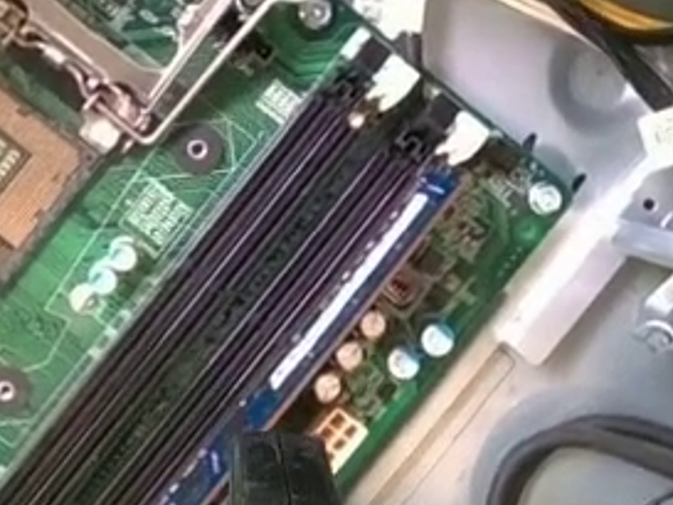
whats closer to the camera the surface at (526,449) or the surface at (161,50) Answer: the surface at (161,50)
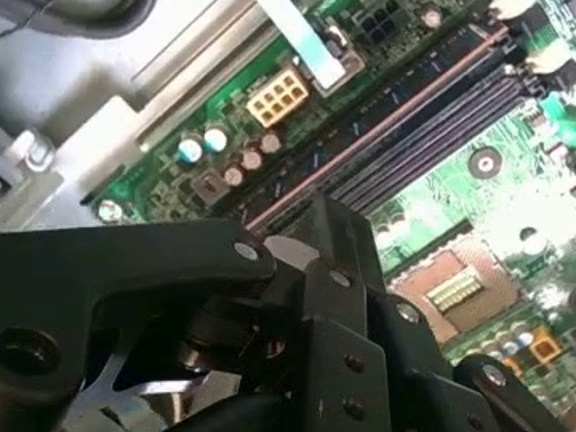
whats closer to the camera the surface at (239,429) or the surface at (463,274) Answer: the surface at (239,429)
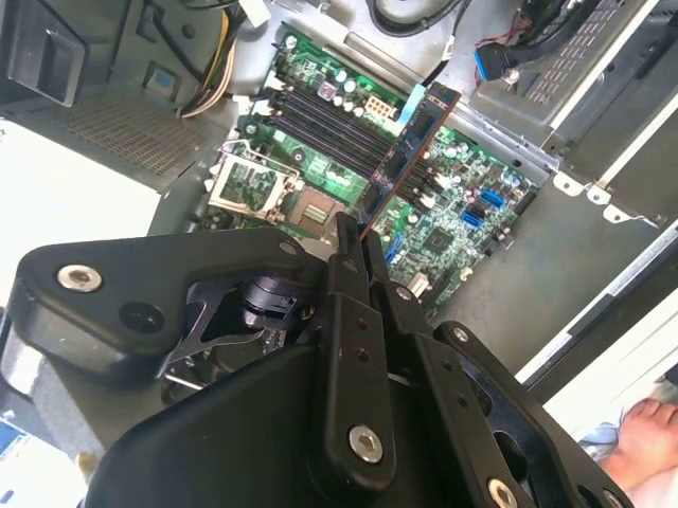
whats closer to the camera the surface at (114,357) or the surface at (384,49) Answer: the surface at (114,357)
